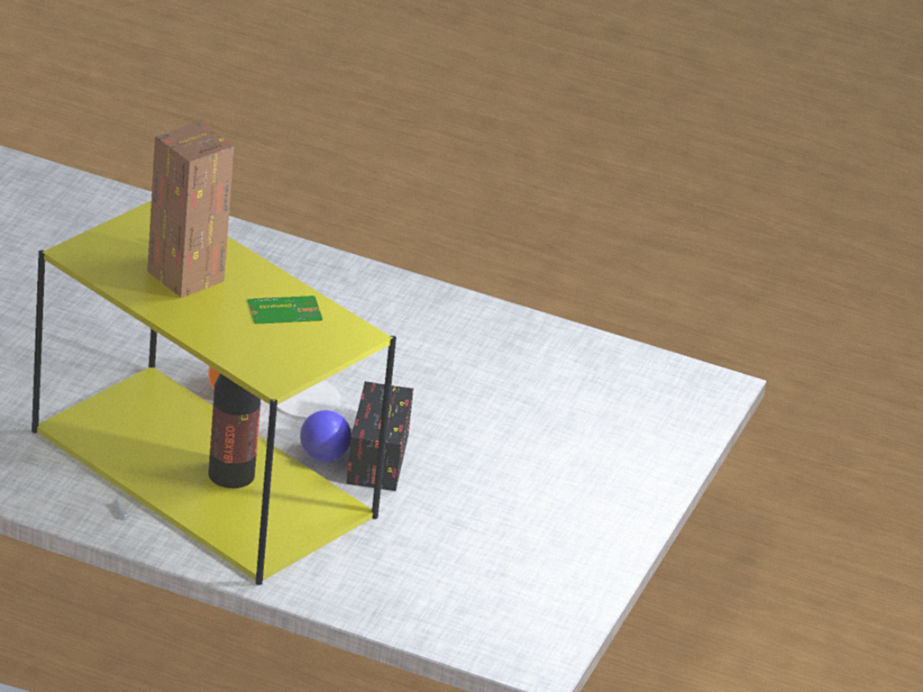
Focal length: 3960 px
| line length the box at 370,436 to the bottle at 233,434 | 0.2 m |
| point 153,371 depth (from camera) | 5.2 m |
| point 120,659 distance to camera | 5.9 m |
